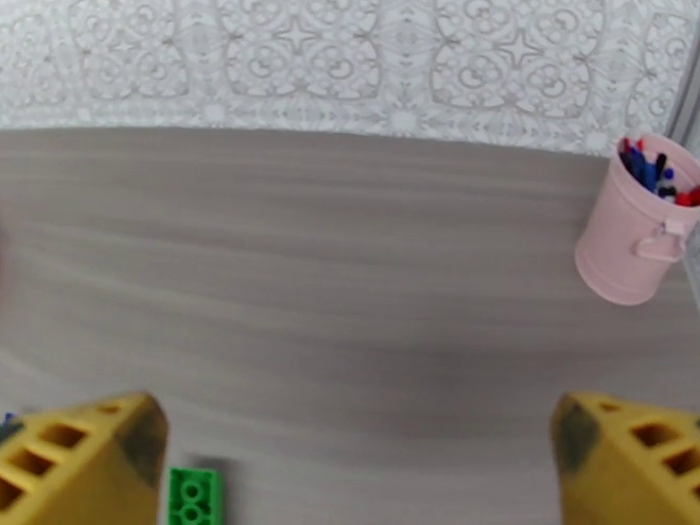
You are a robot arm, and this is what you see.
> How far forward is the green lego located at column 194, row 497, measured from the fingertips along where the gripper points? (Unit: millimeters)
I'd say 44 mm.
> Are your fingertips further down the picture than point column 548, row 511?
No.
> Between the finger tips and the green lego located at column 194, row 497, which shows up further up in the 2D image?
The finger tips are further up in the 2D image.
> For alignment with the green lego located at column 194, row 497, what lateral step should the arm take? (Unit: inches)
It's 4.1 in to the left.
